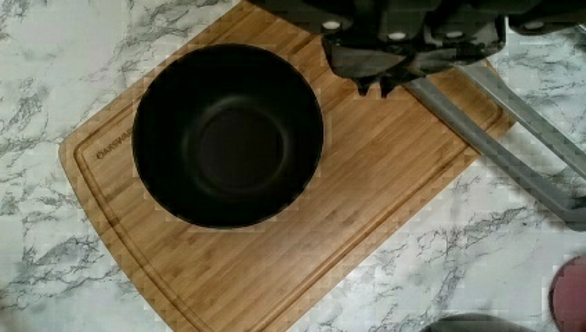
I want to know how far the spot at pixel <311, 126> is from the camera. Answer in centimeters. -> 40.1cm from the camera.
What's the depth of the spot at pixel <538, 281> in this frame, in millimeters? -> Close to 424mm.
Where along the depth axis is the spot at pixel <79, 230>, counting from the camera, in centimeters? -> The spot at pixel <79, 230> sits about 44.5cm away.
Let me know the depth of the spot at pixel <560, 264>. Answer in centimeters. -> Around 42.6cm.
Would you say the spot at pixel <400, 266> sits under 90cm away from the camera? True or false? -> True.
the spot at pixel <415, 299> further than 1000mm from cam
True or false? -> False.
